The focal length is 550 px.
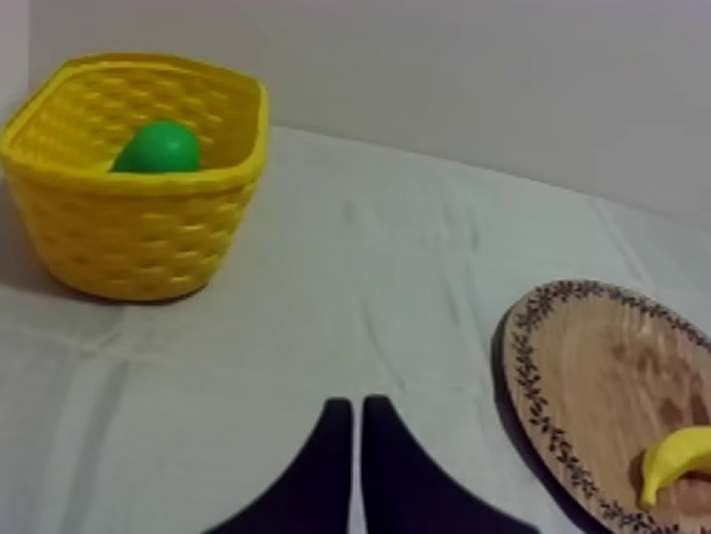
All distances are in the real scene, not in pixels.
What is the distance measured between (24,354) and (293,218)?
0.268m

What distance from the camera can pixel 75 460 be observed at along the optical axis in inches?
10.45

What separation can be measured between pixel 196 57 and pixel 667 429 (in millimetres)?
614

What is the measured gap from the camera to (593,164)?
65.5 centimetres

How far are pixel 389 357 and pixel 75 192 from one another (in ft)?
0.768

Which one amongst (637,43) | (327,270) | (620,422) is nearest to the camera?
(620,422)

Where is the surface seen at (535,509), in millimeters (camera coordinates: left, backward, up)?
(-110, -298, -146)

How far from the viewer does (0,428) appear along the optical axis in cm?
26.6

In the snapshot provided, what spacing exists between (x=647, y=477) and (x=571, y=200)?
0.408 m

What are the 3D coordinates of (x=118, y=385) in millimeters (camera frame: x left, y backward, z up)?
(147, -314, -74)

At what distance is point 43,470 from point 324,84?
50.6cm

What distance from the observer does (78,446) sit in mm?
273

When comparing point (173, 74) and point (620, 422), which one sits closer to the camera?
point (620, 422)

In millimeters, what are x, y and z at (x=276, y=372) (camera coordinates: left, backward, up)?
(52, -352, -69)

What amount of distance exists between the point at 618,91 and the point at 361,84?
31.7 centimetres

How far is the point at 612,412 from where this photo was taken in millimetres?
367

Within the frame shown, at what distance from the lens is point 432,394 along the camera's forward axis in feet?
1.182

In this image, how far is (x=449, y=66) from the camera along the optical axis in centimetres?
59.7

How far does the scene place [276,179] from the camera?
546 mm

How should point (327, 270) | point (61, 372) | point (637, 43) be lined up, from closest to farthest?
point (61, 372) < point (327, 270) < point (637, 43)

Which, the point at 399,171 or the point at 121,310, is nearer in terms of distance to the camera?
the point at 121,310

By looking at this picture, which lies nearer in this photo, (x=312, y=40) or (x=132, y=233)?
(x=132, y=233)

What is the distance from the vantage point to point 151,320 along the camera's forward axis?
0.363 metres
